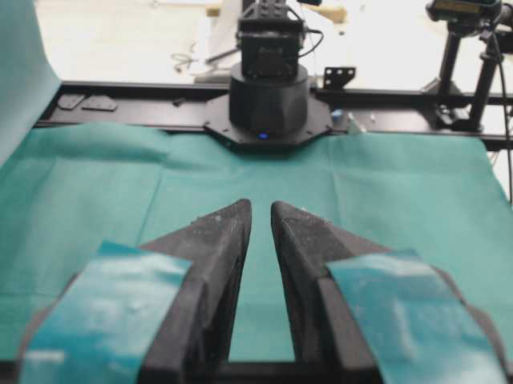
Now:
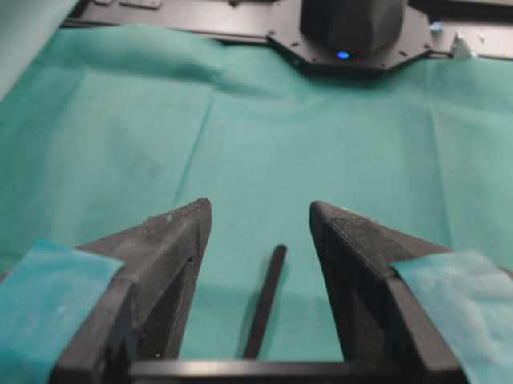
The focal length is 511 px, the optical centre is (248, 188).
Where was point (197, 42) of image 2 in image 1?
[147, 133]
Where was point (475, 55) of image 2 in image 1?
[365, 131]
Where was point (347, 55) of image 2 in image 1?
[266, 135]
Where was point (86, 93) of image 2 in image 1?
[57, 176]
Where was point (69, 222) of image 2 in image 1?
[51, 269]
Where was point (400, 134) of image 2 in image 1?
[309, 190]
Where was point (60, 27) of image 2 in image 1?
[33, 128]
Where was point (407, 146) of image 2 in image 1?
[314, 198]
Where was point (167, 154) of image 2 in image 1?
[127, 216]
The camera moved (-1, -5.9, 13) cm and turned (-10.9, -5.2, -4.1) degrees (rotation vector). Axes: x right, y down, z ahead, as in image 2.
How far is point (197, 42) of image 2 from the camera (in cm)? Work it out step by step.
Same point in image 1: (147, 133)
Lens distortion: small
Corrected for the turn = (147, 133) rotated by (10.9, 5.2, 4.1) degrees = (199, 27)
Disparity in y = 27 - 42 = -15 px
Pixels from centre = 27 - 188 = -161 px
Depth = (focal length * move down - pixels from centre * move ahead) / disparity = (511 * (-5.9) - (-161) * 13) / (-15) = (-3014.9 - (-2093)) / (-15) = -921.9 / (-15) = 61.5 cm
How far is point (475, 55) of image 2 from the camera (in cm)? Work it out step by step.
Same point in image 1: (365, 131)
Lens distortion: small
Corrected for the turn = (365, 131) rotated by (10.9, 5.2, 4.1) degrees = (429, 37)
Disparity in x = 429 - 475 = -46 px
Pixels from centre = 429 - 248 = 181 px
Depth = (focal length * move right - pixels from centre * move ahead) / disparity = (511 * (-1) - 181 * 13) / (-46) = (-511 - 2353) / (-46) = -2864 / (-46) = 62.3 cm
